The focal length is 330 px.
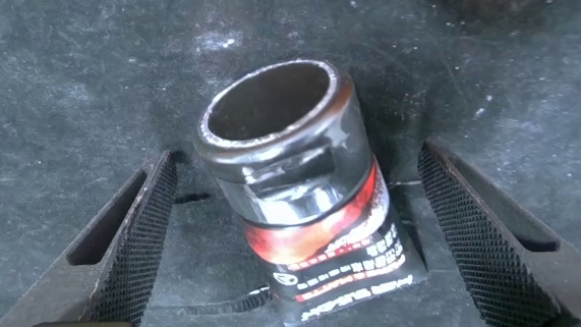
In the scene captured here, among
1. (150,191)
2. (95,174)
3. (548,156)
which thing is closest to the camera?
(150,191)

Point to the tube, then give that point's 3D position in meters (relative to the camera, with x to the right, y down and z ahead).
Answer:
(302, 201), at (0.003, 0.010, 0.088)

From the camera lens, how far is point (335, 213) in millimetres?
94

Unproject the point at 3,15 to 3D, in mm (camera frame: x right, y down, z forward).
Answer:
(-90, -46, 97)

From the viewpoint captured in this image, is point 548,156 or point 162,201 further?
point 548,156

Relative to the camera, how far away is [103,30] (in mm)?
103

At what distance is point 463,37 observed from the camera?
0.399ft

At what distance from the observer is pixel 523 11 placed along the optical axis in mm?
121

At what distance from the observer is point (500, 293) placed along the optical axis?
3.21 inches

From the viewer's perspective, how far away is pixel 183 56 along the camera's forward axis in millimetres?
110

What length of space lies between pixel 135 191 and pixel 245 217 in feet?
0.118

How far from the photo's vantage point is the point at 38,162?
0.117 m

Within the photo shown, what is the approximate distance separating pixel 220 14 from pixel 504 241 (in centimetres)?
10.3

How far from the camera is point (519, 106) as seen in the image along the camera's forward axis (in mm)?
136

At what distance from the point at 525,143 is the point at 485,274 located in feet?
0.275

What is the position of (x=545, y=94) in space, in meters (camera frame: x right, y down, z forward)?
(0.101, -0.027, 0.135)

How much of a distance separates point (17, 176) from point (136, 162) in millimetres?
45

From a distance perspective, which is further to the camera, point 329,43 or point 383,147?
point 383,147
